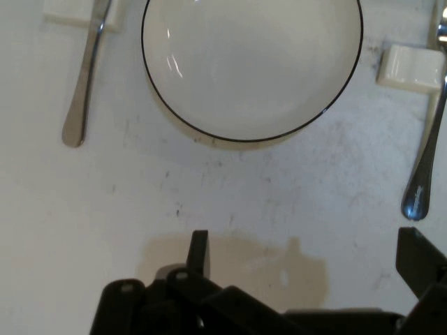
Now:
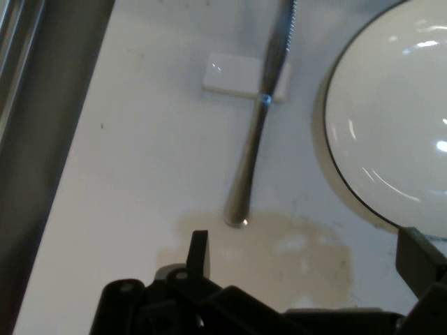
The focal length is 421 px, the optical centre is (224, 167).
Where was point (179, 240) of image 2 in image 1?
[19, 162]
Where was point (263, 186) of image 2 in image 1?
[99, 109]
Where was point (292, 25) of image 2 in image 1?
out of view
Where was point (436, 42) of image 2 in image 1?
out of view
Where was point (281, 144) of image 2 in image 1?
[116, 69]
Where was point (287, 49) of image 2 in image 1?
out of view
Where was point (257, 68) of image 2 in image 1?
out of view
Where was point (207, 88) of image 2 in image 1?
[46, 17]
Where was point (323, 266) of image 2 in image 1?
[150, 179]
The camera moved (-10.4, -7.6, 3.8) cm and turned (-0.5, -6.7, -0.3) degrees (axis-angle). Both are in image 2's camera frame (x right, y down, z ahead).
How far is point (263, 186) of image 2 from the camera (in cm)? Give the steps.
Same point in image 1: (99, 109)
Lens distortion: small
Without the rotation = (99, 109) rotated by (0.5, 6.7, 0.3) degrees = (151, 106)
Parallax in x = 151 - 263 = -112 px
Pixels from centre = 151 - 224 = -73 px
Depth = (focal length * move right - pixels from centre * move ahead) / parallax = (421 * (-10.4) - (-73) * 3.8) / (-112) = (-4378.4 - (-277.4)) / (-112) = -4101 / (-112) = 36.6 cm
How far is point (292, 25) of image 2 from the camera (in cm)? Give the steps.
Same point in image 1: out of view, so can't triangulate
Estimated depth ~ 37.3 cm
